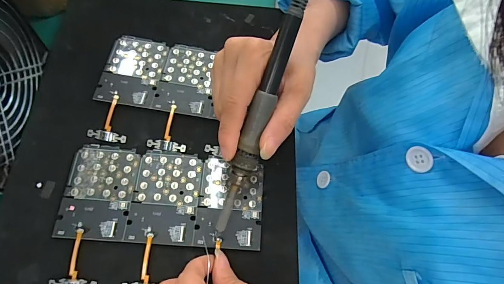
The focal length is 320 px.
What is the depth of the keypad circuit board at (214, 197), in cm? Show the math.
Opposite edges: (223, 159), (223, 248)
Physical size ≈ 7.7 cm
Size in the image = 248 - 159 = 89 px
Distance = focal length · physical size / size in the image = 320 · 7.7 / 89 = 27.7 cm
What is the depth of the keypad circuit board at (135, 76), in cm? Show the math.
Opposite edges: (143, 38), (121, 104)
Physical size ≈ 6.9 cm
Size in the image = √((143 - 121)² + (104 - 38)²) = 70 px
Distance = focal length · physical size / size in the image = 320 · 6.9 / 70 = 31.5 cm
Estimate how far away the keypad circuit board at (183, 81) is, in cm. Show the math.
Opposite edges: (184, 45), (184, 114)
Physical size ≈ 7.0 cm
Size in the image = 114 - 45 = 69 px
Distance = focal length · physical size / size in the image = 320 · 7.0 / 69 = 32.5 cm
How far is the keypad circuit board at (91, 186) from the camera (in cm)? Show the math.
Opposite edges: (108, 145), (86, 239)
Physical size ≈ 8.2 cm
Size in the image = √((108 - 86)² + (239 - 145)²) = 97 px
Distance = focal length · physical size / size in the image = 320 · 8.2 / 97 = 27.1 cm
